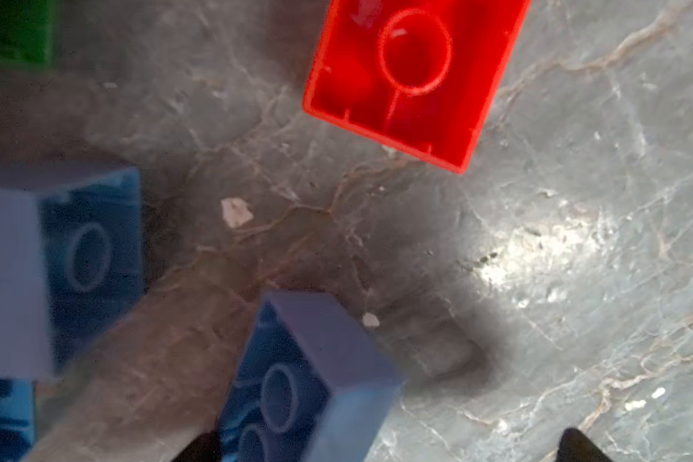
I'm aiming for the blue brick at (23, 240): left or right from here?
left
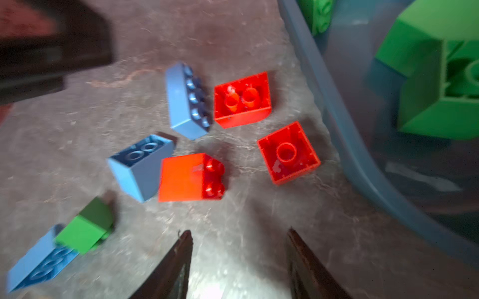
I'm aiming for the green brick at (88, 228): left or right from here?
left
